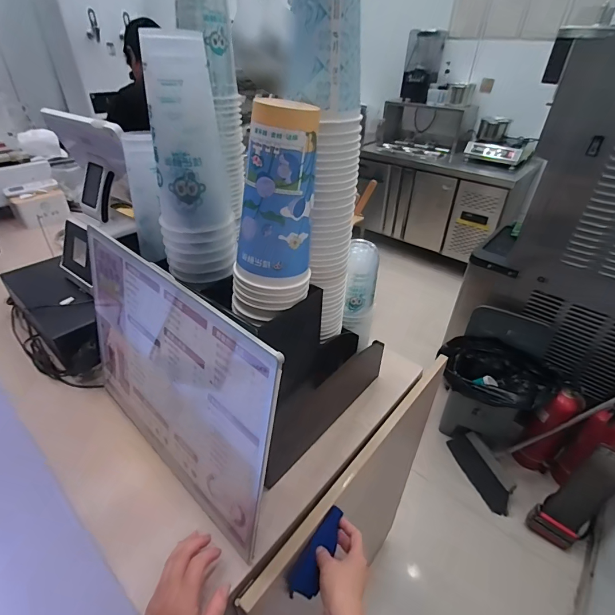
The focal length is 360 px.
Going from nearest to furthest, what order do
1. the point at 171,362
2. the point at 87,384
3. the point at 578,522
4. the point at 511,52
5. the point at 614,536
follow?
the point at 171,362, the point at 87,384, the point at 614,536, the point at 578,522, the point at 511,52

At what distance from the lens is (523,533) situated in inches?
48.30

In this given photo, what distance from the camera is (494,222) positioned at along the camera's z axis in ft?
6.80

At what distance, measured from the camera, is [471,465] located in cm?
141.4

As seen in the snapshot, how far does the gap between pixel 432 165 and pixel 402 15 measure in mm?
895

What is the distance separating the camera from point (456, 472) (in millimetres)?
1445

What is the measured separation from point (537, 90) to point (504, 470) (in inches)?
81.17

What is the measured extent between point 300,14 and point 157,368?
436 millimetres

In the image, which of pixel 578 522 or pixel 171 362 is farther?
pixel 578 522

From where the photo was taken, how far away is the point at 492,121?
212.9 centimetres

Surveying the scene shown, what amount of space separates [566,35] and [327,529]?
1336mm

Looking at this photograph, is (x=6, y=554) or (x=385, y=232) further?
(x=385, y=232)

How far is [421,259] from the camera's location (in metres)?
2.48

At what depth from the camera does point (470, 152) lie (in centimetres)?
220.7

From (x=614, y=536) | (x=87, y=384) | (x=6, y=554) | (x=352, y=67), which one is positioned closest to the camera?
(x=352, y=67)

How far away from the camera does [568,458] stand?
4.229 ft

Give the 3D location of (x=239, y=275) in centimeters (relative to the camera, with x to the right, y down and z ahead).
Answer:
(-7.5, -3.5, 39.9)

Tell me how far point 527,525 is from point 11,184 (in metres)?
2.07

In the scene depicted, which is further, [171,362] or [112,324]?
[112,324]

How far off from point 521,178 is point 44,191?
223.9 centimetres

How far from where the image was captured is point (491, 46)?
6.951 ft

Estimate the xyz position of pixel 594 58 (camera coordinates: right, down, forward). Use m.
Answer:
(0.740, -0.644, 0.938)

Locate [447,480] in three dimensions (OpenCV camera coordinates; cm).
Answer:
(56.2, 69.2, 145.8)
